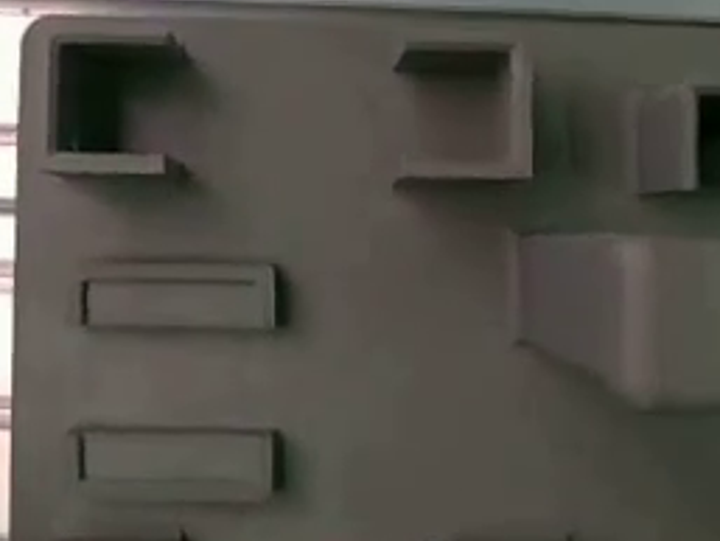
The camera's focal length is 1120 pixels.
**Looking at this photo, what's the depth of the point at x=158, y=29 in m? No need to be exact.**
about 0.28 meters

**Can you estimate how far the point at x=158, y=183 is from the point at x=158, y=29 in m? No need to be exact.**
about 0.05 meters

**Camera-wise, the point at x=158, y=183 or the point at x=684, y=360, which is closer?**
the point at x=684, y=360

